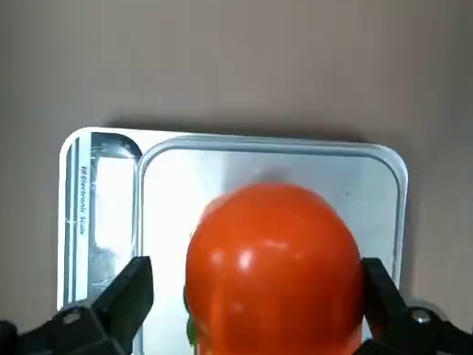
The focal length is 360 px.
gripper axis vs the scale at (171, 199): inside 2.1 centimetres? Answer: No
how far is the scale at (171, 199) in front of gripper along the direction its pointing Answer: The scale at (171, 199): 0.041 metres.
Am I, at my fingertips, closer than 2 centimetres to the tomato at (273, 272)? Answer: No
